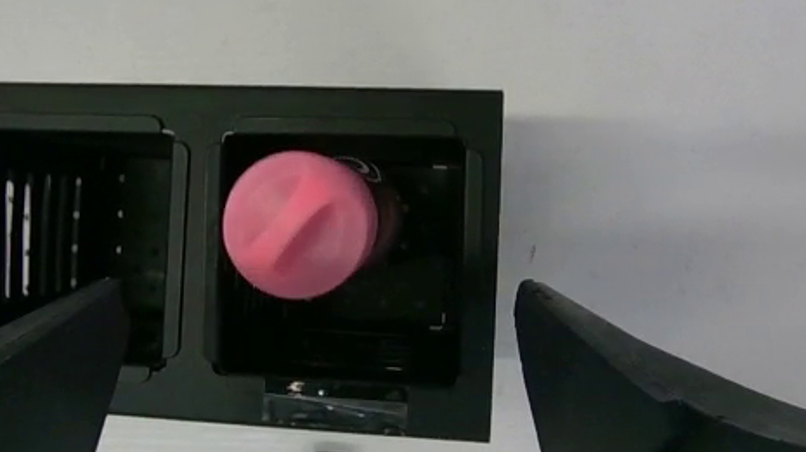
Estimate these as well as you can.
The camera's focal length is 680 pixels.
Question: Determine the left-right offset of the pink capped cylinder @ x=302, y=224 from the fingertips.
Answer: Maybe 6 mm to the left.

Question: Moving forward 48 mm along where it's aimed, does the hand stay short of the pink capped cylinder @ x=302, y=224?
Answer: no

